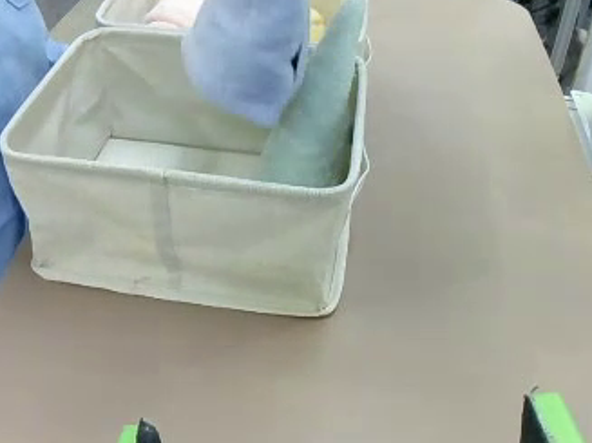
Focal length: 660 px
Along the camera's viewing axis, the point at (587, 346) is 547 millimetres out.
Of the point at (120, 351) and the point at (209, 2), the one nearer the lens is the point at (209, 2).
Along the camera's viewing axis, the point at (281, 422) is 477 millimetres out.
